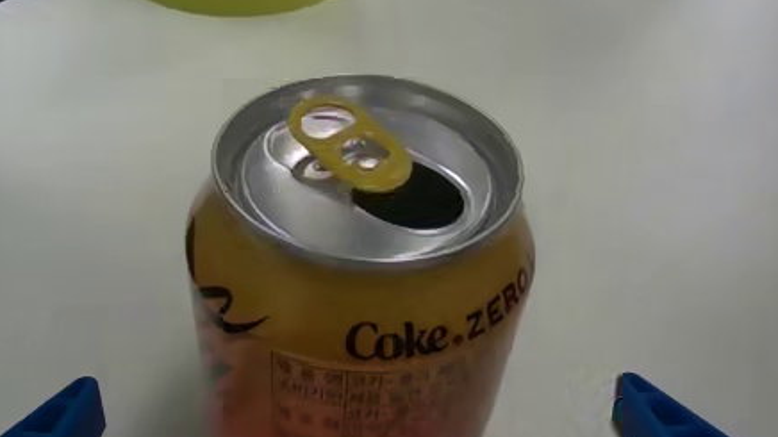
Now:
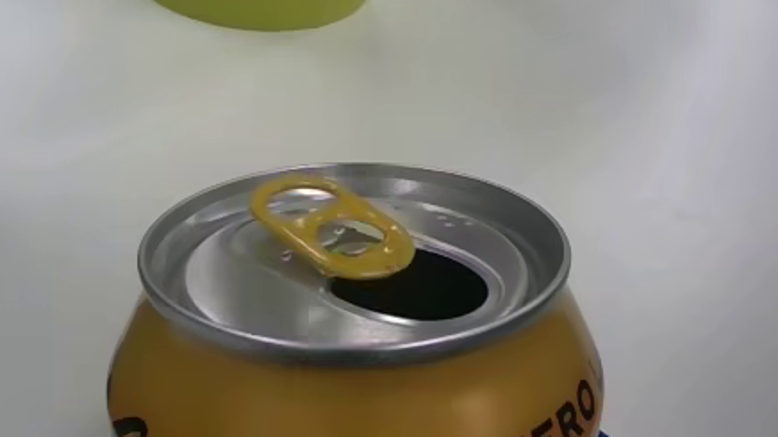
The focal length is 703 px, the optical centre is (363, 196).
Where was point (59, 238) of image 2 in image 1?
[57, 202]
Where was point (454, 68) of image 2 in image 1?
[433, 37]
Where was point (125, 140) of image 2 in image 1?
[118, 117]
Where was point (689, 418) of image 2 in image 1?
[661, 324]
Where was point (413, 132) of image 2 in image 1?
hidden
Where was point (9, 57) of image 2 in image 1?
[12, 56]
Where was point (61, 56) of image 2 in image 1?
[59, 51]
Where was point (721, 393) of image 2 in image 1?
[695, 302]
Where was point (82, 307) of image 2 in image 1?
[78, 258]
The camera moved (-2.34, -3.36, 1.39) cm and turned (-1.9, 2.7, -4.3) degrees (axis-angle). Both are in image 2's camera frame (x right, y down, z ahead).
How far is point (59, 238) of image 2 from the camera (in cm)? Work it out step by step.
Same point in image 1: (57, 202)
Lens distortion: small
Corrected for the turn = (57, 202) rotated by (1.9, -2.7, 4.3) degrees = (18, 154)
Shift in y = 154 − 238 = -84 px
Pixels from centre = 154 − 196 = -42 px
Depth = (focal length × move down − pixels from centre × move ahead) ÷ shift = (703 × (-3.36) − (-42) × 1.39) ÷ (-84) = (-2362.08 − (-58.38)) ÷ (-84) = -2303.7 ÷ (-84) = 27.4 cm
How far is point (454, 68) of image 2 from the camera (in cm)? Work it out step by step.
Same point in image 1: (433, 37)
Lens distortion: small
Corrected for the turn = (433, 37) rotated by (1.9, -2.7, 4.3) degrees = (413, 18)
Shift in y = 18 − 68 = -50 px
Pixels from centre = 18 − 196 = -178 px
Depth = (focal length × move down − pixels from centre × move ahead) ÷ shift = (703 × (-3.36) − (-178) × 1.39) ÷ (-50) = (-2362.08 − (-247.42)) ÷ (-50) = -2114.66 ÷ (-50) = 42.3 cm
